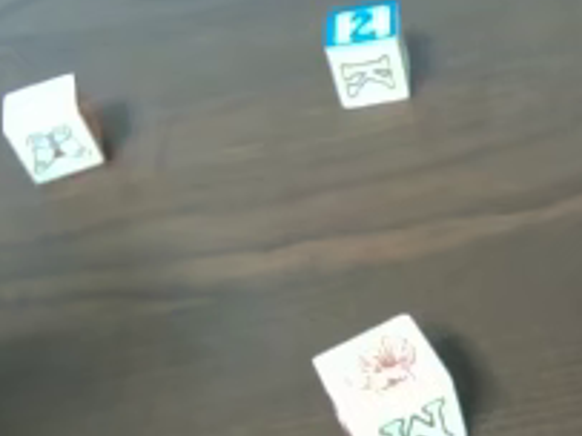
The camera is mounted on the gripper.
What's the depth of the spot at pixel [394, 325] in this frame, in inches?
About 10.4 inches.
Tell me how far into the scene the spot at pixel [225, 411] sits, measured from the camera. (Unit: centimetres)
The camera is 29.4 centimetres from the spot at pixel [225, 411].
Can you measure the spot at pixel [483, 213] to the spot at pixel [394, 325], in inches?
Just about 3.1 inches.
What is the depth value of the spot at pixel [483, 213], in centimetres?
I'd say 32.6 centimetres.
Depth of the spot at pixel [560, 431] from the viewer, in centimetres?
About 25.2 centimetres.
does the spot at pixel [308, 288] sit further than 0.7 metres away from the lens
No
